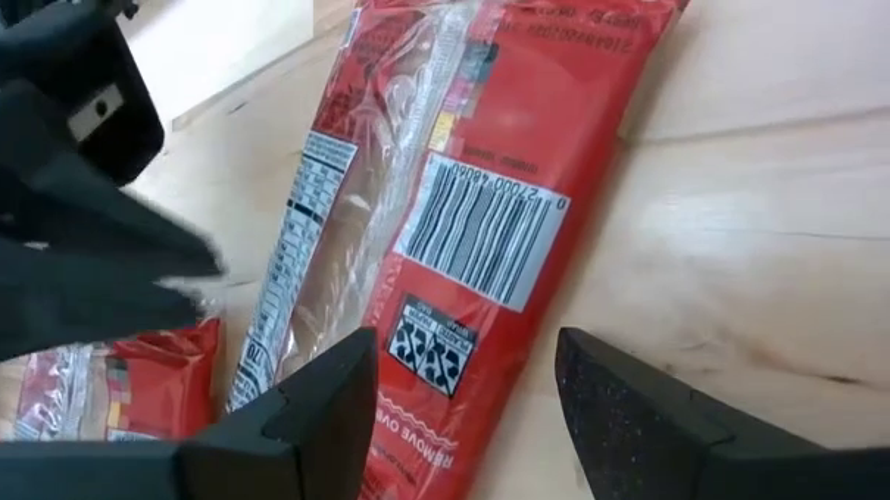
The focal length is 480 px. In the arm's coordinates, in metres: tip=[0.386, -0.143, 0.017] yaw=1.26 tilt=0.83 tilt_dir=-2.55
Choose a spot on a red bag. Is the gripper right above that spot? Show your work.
Red bag: at (522, 144)
Spot straight below the gripper: (481, 349)
Gap right in the image ≈ 0.012 m
Gap up in the image ≈ 0.047 m
Image right, in the arm's axes = (cos(yaw), sin(yaw)) = (cos(1.26), sin(1.26)) = (0.306, 0.952)
Image up, in the arm's axes = (-sin(yaw), cos(yaw)) = (-0.952, 0.306)
Move = gap right × image right + gap up × image up = 0.012 × (0.306, 0.952) + 0.047 × (-0.952, 0.306) = (-0.041, 0.026) m
New position = tip + move = (0.386, -0.143) + (-0.041, 0.026) = (0.345, -0.117) m
Distance to move = √((-0.041)² + 0.026²) = 0.049 m
Lined up (within 0.02 m)? 0.049 ≥ 0.02, so no
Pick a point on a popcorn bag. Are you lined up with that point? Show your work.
Popcorn bag: at (459, 153)
Spot straight below the gripper: (481, 349)
Gap right in the image ≈ -0.005 m
Gap up in the image ≈ 0.048 m
Image right, in the arm's axes = (cos(yaw), sin(yaw)) = (cos(1.26), sin(1.26)) = (0.306, 0.952)
Image up, in the arm's axes = (-sin(yaw), cos(yaw)) = (-0.952, 0.306)
Move = gap right × image right + gap up × image up = -0.005 × (0.306, 0.952) + 0.048 × (-0.952, 0.306) = (-0.047, 0.010) m
New position = tip + move = (0.386, -0.143) + (-0.047, 0.010) = (0.339, -0.133) m
Distance to move = √((-0.047)² + 0.010²) = 0.048 m
Lined up (within 0.02 m)? 0.048 ≥ 0.02, so no
